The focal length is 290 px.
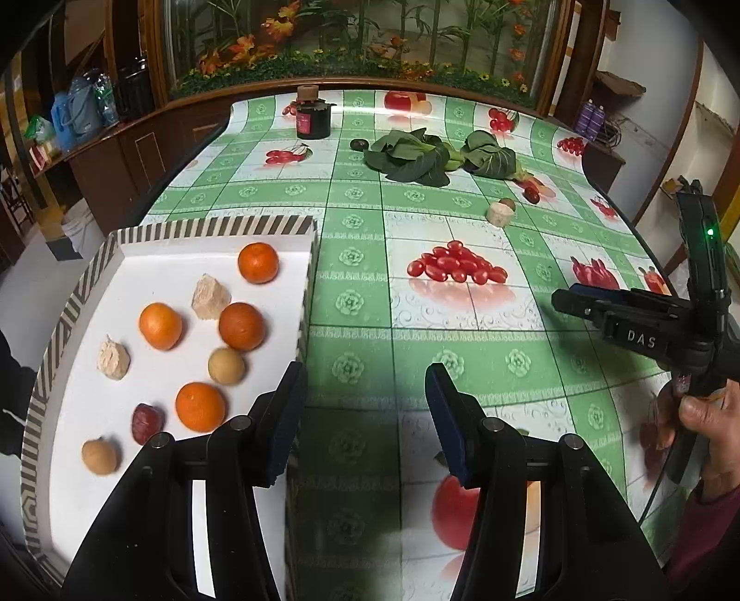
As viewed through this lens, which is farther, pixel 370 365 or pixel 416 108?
pixel 416 108

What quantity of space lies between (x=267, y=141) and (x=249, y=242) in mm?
290

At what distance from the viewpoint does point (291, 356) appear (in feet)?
0.589

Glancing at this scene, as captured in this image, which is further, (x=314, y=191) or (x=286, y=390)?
(x=314, y=191)

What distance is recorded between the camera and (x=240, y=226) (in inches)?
8.25

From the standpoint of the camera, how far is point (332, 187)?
0.307 meters

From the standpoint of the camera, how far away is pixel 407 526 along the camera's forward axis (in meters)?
0.121

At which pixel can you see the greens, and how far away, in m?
(416, 157), 0.328 m

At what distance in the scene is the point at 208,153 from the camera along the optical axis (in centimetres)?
37.2

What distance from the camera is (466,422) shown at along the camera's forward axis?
0.078m

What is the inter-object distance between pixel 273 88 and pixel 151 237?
3.443ft

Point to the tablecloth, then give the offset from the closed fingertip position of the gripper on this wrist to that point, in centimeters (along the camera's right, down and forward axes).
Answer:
(370, 333), offset (0.3, -1.3, 6.8)

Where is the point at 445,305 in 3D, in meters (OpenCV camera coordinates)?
(0.062, 0.002, 0.218)

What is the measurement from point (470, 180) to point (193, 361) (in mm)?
384

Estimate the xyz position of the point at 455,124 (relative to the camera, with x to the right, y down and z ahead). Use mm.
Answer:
(173, -346, 456)

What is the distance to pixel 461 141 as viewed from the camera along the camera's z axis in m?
0.449

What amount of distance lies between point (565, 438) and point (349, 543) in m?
0.124

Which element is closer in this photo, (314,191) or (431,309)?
(431,309)

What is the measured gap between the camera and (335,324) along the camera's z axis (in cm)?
20.1
